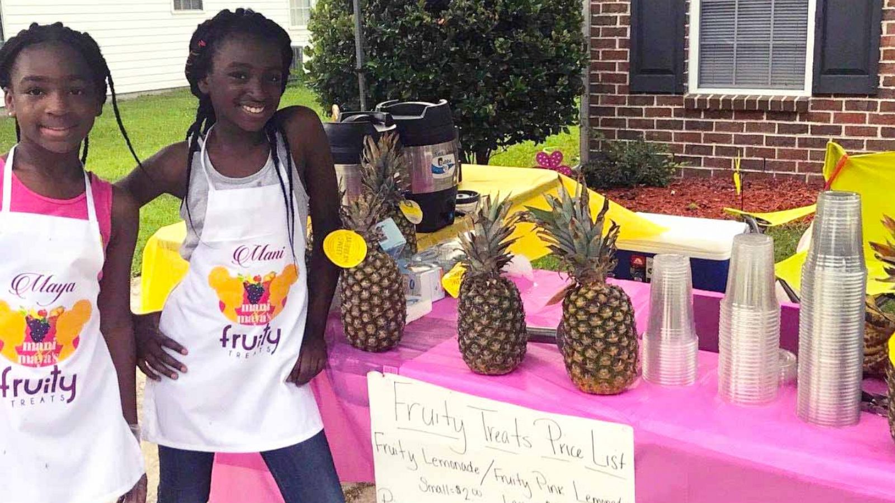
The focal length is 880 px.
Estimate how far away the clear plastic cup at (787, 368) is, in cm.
187.2
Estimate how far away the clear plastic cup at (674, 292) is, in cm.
184.3
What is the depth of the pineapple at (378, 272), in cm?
214.3
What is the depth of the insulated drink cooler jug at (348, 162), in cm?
270.9
